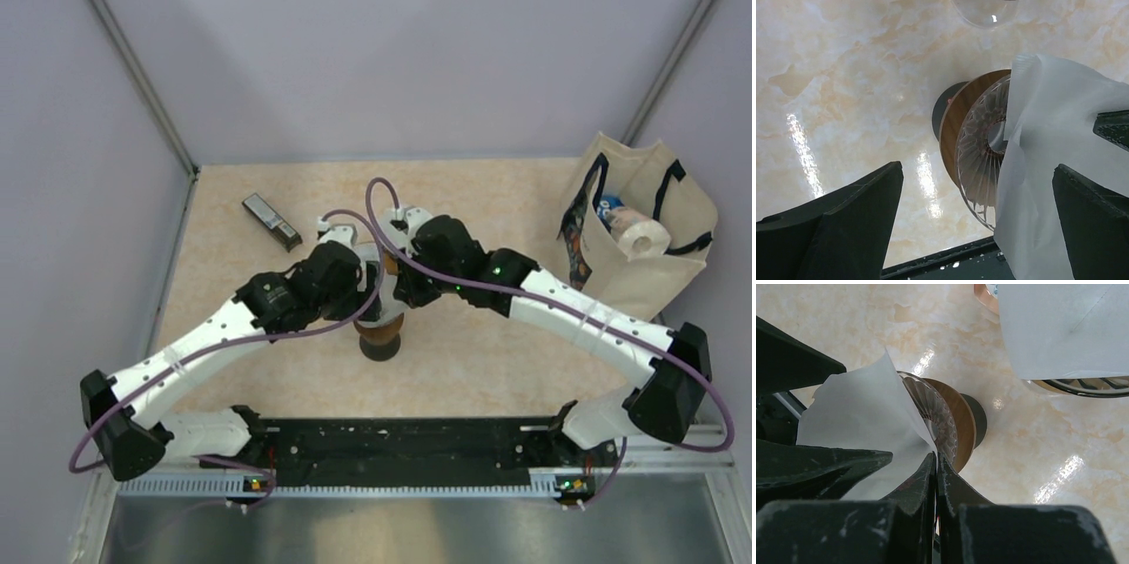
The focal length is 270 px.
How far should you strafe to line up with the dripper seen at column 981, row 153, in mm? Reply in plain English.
The left-right offset of the dripper seen at column 981, row 153 with respect to the end effector is 4 millimeters right.
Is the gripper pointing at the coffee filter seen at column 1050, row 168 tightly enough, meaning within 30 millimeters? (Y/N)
N
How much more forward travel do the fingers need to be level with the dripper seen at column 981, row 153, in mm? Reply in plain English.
Moving straight along its axis, the tool tip reaches the level of the dripper seen at column 981, row 153 after 29 millimeters.
